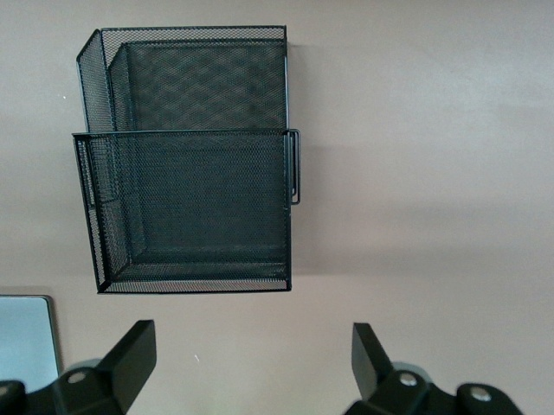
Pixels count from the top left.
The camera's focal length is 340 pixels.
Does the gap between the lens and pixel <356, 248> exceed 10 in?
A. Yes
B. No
A.
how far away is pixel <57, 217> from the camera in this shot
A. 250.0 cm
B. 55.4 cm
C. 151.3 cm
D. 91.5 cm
B.
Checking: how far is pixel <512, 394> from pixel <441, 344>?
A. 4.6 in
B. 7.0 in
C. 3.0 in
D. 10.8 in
B.
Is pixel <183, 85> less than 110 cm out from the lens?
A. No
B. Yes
B.
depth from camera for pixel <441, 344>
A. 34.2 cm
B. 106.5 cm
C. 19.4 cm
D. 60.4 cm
D.
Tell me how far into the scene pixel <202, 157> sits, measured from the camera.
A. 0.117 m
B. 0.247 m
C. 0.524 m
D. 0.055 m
C.
